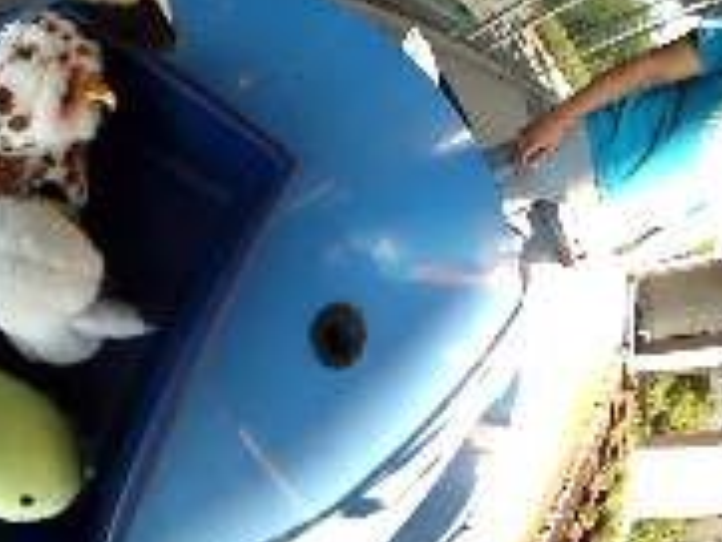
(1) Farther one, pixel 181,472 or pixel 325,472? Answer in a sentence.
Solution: Pixel 325,472 is further away.
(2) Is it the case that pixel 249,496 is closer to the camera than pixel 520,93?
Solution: yes
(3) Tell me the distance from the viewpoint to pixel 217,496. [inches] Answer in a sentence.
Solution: Pixel 217,496 sits about 9.2 inches away.
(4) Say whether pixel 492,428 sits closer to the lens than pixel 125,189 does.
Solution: no
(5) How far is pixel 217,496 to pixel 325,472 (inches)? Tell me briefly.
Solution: Estimated: 4.9 inches.
